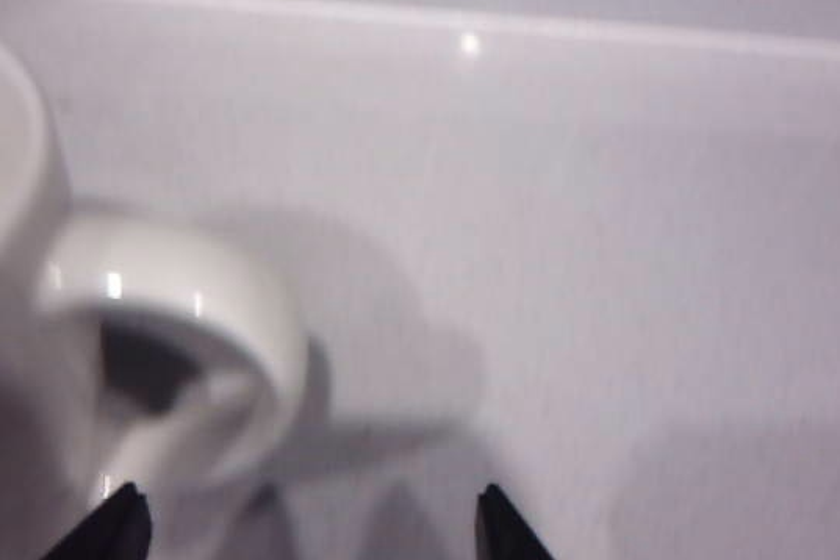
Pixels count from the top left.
Should a centred tool travel away from or towards the left side of the frame to grab the white handle at pixel (160, 271)?
=> towards
From the camera's view, which of left or right makes the statement 'the white handle at pixel (160, 271) lies to the ___ of the mug at pixel (0, 276)' true?
=> right
Which gripper side, right or left, should face away from the mug at pixel (0, 276) for a sideways push, as the camera sees it?
=> right
